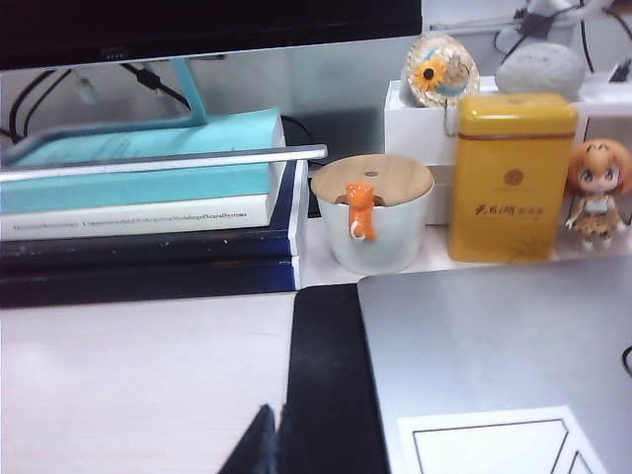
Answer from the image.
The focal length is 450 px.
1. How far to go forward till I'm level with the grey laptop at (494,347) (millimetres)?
About 144 mm.
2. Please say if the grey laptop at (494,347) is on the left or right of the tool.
Right, judging by the image.
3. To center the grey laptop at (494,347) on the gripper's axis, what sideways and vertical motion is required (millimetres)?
Go 114 mm to the right and 125 mm down.
